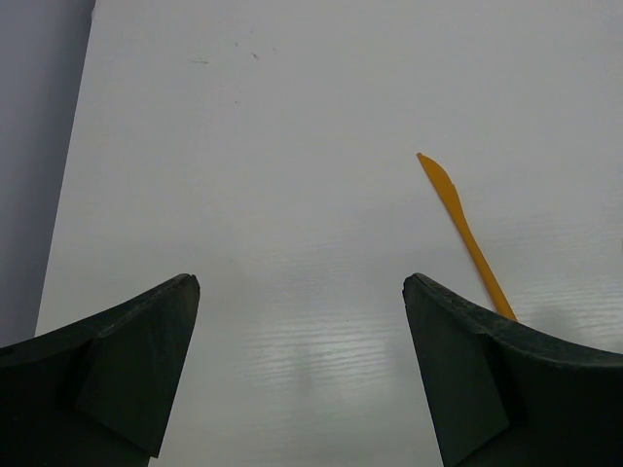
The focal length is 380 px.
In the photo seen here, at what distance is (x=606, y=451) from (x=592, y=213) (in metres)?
0.27

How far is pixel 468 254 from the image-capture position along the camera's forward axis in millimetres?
265

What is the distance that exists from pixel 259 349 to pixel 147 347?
160 millimetres

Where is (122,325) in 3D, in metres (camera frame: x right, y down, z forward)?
(-0.048, 0.022, 0.094)

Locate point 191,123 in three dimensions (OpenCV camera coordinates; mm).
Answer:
(-111, -104, 341)

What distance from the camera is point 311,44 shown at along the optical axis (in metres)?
0.36

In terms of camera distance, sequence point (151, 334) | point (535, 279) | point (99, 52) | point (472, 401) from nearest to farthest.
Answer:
point (472, 401) < point (151, 334) < point (535, 279) < point (99, 52)

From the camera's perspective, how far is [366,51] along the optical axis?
0.34m

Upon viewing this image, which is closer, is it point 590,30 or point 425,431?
point 425,431

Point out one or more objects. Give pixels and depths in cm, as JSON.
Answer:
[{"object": "orange knife", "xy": [462, 229], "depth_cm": 27.2}]

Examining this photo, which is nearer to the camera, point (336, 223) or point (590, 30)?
point (336, 223)

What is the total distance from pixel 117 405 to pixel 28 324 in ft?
0.91

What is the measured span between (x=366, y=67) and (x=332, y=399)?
0.901 feet

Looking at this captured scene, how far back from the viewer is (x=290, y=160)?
313mm

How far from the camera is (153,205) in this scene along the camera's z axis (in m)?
0.31

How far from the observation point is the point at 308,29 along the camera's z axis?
1.198 feet

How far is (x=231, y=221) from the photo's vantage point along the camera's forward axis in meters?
0.30

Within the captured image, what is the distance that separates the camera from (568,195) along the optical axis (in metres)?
0.27
